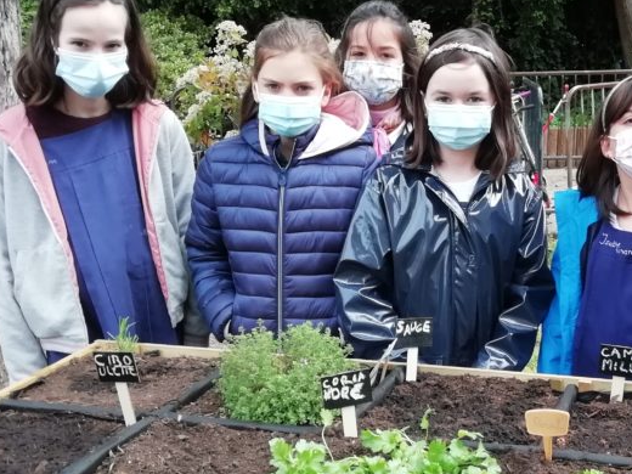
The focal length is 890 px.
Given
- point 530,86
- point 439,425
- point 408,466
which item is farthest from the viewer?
point 530,86

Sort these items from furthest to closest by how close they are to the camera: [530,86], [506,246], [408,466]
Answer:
[530,86] > [506,246] > [408,466]

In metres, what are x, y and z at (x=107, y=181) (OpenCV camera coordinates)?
(-0.61, -0.16, 2.74)

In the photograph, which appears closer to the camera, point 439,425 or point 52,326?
point 439,425

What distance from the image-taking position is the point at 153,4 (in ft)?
48.0

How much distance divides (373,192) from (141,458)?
99 cm

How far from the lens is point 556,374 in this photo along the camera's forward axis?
7.84 feet

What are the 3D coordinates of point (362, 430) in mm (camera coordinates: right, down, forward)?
(102, 426, 1926)

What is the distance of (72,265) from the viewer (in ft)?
8.93

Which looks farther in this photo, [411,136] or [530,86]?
[530,86]

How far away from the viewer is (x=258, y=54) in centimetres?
269

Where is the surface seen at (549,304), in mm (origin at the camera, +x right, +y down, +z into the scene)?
(688, 197, 2543)

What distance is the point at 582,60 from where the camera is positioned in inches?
656

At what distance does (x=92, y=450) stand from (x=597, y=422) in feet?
3.83

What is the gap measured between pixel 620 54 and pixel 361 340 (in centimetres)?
1570

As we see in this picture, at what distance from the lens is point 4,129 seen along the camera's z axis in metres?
2.71

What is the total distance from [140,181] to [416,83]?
89cm

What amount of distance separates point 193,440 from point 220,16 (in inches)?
511

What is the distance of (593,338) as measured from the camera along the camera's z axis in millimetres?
2408

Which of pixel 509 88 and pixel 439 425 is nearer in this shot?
pixel 439 425

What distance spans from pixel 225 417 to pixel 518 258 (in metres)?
0.95

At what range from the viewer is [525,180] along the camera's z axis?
255 cm

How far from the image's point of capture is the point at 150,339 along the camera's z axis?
2936mm
